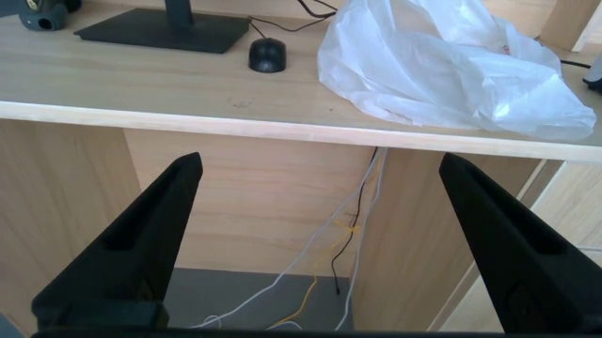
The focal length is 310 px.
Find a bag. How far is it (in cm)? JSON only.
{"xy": [442, 65], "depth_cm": 25.2}
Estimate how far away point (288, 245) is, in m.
1.077
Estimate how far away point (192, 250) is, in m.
1.127
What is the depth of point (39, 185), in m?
0.605
